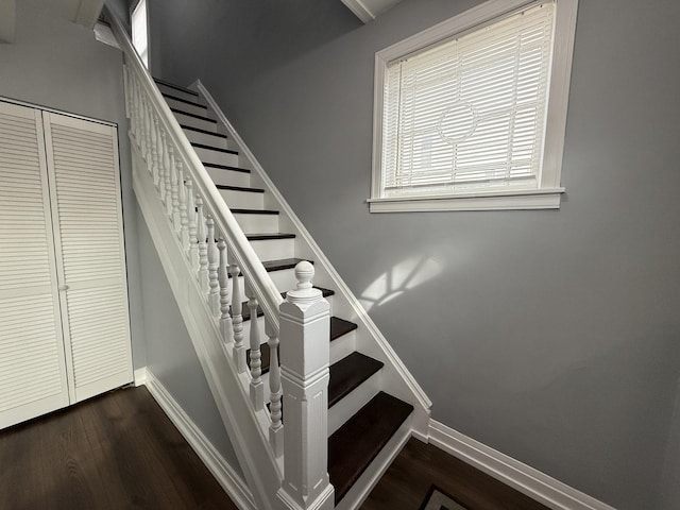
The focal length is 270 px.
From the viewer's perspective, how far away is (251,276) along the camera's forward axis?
3.44 ft

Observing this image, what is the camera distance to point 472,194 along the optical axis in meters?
1.33

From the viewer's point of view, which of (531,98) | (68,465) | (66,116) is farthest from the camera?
(66,116)

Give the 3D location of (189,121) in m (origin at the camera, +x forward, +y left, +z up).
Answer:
(2.54, 1.40, 1.24)

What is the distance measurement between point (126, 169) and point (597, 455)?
310cm

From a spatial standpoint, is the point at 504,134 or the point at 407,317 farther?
the point at 407,317

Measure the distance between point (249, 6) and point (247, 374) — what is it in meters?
2.93

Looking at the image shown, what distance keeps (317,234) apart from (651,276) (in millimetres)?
1672

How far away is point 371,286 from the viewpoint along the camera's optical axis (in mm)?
1752

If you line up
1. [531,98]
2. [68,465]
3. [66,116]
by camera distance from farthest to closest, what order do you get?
[66,116] > [68,465] > [531,98]

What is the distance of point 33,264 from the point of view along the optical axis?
1.64m

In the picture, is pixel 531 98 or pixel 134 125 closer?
pixel 531 98

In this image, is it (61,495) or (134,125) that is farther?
(134,125)

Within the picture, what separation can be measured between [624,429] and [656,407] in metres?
0.15

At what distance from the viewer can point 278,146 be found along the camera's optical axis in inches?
87.4

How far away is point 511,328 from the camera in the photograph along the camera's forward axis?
4.26 feet

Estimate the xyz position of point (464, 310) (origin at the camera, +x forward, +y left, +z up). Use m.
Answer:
(1.42, -0.65, -0.29)

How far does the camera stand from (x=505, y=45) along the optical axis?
4.04 ft

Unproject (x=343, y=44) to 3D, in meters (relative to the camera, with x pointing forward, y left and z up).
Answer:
(1.75, -0.02, 1.36)

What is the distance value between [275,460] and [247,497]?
0.42 metres

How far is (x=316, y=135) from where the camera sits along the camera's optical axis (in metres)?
1.96

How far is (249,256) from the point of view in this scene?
3.41 ft

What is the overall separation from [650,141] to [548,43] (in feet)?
1.84
